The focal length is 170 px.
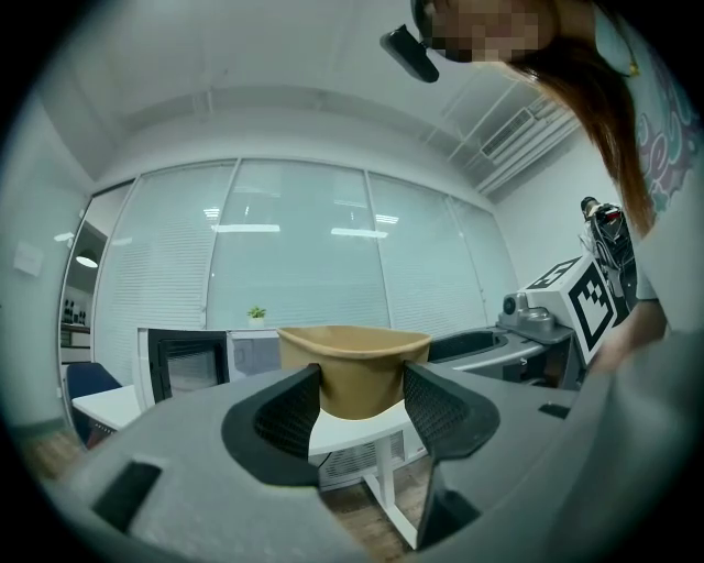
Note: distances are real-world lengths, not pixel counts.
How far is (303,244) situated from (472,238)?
1719mm

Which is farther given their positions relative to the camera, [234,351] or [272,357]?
[272,357]

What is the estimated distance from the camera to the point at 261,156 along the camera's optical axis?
101.8 centimetres

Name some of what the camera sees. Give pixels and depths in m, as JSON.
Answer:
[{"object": "container", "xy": [352, 368], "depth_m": 0.086}]

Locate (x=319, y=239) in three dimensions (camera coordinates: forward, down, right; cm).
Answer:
(101.2, -27.4, -23.3)

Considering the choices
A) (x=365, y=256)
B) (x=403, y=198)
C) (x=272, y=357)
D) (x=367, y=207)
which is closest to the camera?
(x=272, y=357)

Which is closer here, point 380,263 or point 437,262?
point 380,263

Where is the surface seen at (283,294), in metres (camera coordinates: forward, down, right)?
(0.862, 0.063, -0.401)

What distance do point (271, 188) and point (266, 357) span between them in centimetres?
108.5

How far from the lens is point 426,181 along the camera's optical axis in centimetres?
155.1

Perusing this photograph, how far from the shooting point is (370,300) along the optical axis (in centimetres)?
100.8

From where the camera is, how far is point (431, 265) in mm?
1250

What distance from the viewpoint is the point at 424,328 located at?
1.078m

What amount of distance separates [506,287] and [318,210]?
7.191 feet

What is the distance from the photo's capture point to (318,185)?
112.6 cm

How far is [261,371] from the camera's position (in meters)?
0.687

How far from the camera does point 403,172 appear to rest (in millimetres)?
1470

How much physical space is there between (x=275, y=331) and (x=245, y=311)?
38.0 centimetres
